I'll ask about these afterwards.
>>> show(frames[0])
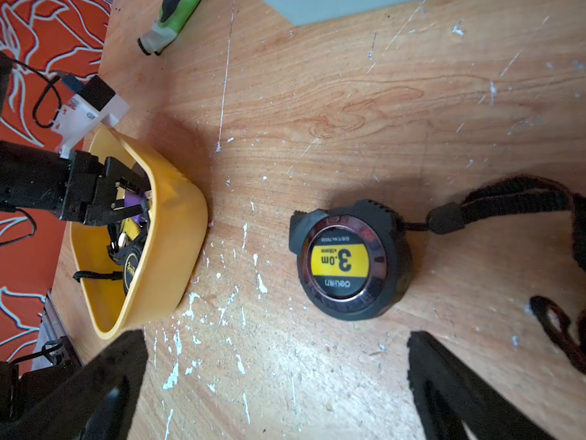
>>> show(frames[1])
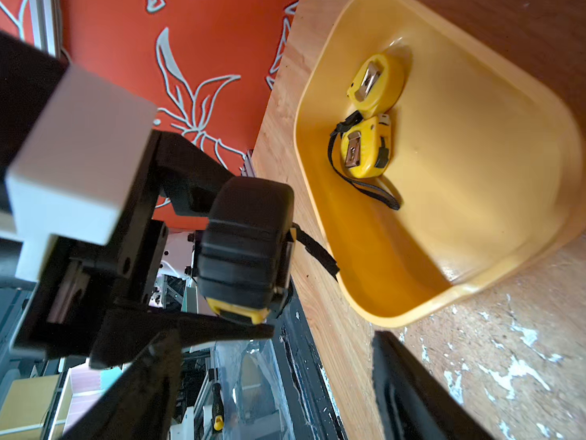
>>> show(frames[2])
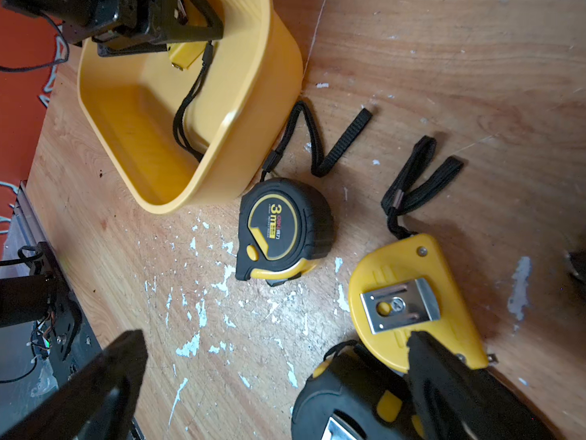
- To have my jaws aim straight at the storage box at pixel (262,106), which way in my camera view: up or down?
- up
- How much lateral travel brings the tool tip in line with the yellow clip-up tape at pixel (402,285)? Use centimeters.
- 6.0 cm right
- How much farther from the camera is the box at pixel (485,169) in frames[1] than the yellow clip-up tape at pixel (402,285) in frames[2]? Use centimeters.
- 5.3 cm
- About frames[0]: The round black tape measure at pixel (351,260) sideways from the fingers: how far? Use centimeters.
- 3.5 cm right
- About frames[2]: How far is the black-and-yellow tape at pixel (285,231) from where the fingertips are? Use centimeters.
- about 7.3 cm
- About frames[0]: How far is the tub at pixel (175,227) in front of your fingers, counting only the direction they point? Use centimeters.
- about 14.1 cm
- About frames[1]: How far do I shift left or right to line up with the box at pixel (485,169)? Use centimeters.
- 14.2 cm right
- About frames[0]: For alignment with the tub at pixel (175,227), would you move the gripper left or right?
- left
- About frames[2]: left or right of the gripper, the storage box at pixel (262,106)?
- left
